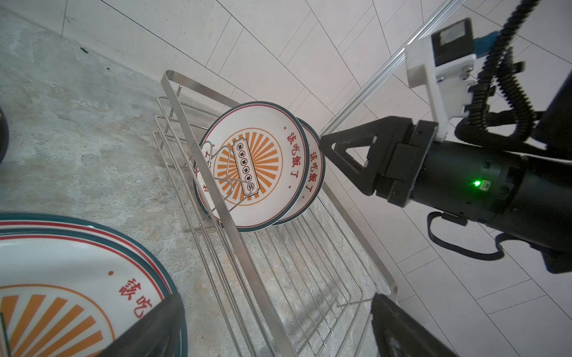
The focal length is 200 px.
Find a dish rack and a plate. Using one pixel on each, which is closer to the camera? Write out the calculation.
Dish rack: at (312, 277), depth ≈ 39.6 cm
Plate: at (257, 133), depth ≈ 30.1 cm
Compare the depths: 30.1 < 39.6
Closer to the camera: plate
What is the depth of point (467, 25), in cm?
15.3
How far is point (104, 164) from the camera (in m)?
0.249
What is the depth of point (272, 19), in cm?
48.3
